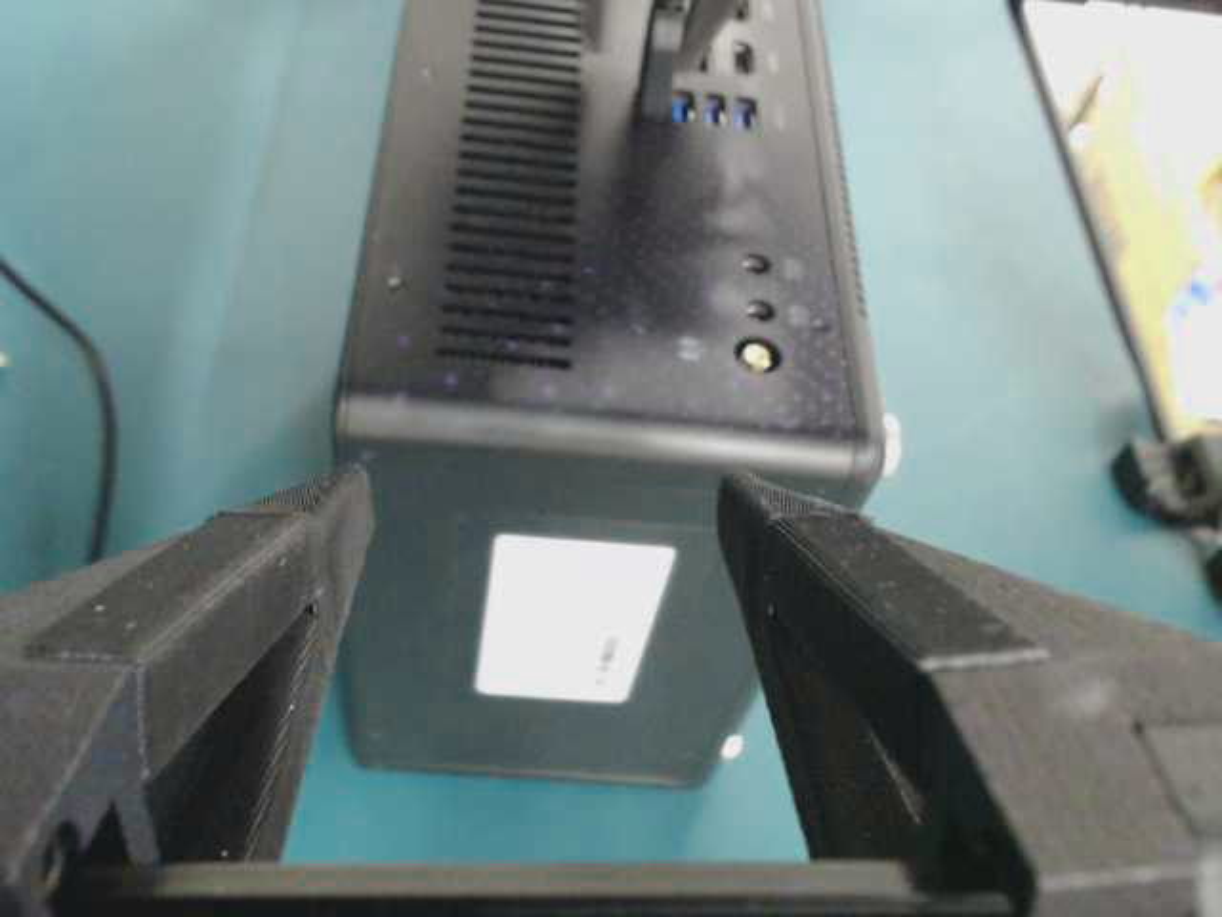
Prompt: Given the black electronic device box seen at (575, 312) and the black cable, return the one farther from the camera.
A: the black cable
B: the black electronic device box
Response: A

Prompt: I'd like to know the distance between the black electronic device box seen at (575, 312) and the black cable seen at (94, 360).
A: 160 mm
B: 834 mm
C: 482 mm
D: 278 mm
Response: D

